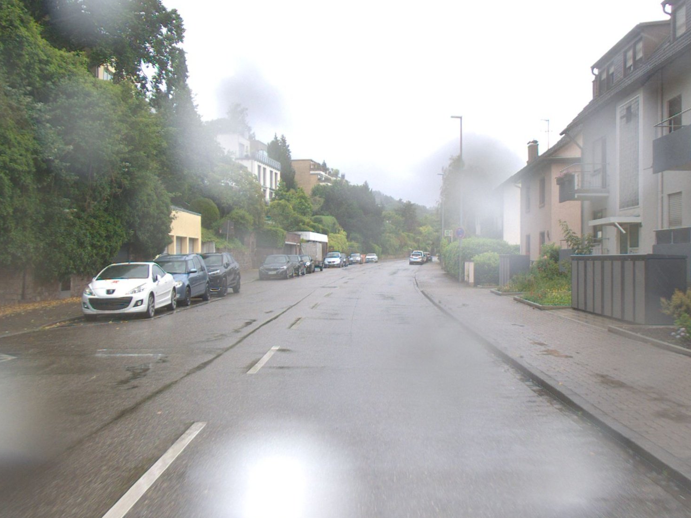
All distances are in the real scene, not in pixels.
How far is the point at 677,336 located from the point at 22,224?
17590 millimetres

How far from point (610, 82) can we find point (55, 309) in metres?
22.9

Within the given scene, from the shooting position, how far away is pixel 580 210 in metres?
39.4

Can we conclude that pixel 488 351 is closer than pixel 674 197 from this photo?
Yes

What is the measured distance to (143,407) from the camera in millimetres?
7892

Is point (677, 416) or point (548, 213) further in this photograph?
point (548, 213)

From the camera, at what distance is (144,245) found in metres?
33.5

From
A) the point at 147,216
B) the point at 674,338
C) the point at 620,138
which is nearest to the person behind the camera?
the point at 674,338

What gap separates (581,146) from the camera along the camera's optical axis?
3314 centimetres

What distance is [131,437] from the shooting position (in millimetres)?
6645

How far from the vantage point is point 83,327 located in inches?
711

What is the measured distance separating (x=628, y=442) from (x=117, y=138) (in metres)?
21.3

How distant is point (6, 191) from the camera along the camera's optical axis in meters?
19.7

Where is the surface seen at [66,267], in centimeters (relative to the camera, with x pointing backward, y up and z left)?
(-2518, -27, 921)

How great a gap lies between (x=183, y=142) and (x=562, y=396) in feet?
161

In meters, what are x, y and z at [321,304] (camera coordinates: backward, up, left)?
(-23.62, -1.35, 0.75)

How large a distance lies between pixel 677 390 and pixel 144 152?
23739 millimetres

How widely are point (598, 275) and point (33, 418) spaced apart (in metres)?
13.9

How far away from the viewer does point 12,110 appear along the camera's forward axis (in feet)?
71.9

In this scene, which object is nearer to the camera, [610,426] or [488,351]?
[610,426]

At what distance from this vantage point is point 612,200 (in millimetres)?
29292

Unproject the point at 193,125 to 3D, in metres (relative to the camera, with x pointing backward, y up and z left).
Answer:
(-65.94, 11.05, 13.21)

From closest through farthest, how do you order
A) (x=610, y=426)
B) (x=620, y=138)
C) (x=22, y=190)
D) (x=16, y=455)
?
(x=16, y=455)
(x=610, y=426)
(x=22, y=190)
(x=620, y=138)
